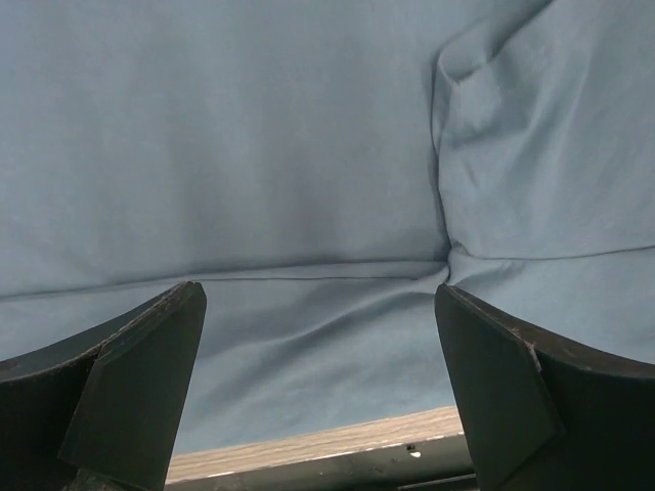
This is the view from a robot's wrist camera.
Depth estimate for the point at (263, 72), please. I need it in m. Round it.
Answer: Approx. 0.22 meters.
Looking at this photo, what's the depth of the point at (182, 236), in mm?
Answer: Approx. 239 millimeters.
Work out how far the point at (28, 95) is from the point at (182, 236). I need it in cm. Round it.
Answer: Approx. 12 centimeters.
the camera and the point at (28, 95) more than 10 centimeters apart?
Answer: Yep.
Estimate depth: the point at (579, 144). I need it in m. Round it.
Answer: Approx. 0.23 meters.
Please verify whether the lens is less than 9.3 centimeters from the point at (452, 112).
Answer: Nope.
